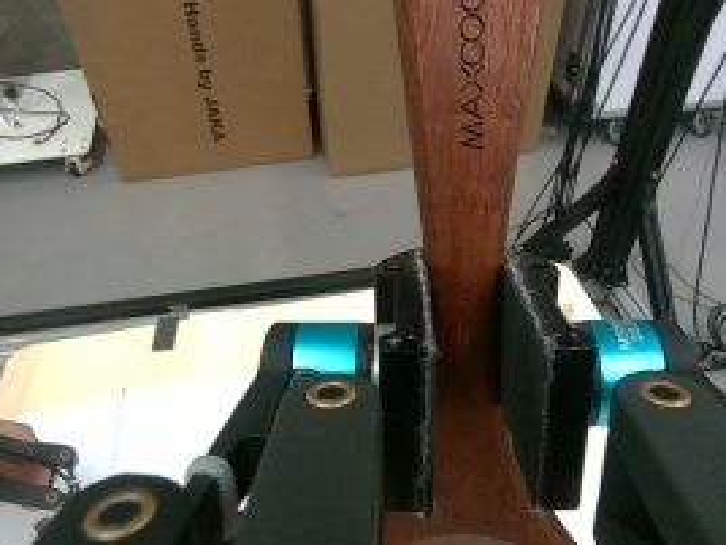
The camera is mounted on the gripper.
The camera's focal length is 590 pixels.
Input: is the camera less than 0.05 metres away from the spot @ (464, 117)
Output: no
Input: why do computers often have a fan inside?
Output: it blows air over the hot parts to keep them cool.
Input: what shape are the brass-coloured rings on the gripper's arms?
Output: they're round, with a hole in the middle.
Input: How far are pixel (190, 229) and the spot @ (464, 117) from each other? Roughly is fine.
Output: It comes to 1.7 metres.
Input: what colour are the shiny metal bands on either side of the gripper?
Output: bright turquoise blue
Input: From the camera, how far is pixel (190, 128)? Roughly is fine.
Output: Estimated at 1.8 metres.
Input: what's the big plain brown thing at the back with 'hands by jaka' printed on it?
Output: a cardboard box
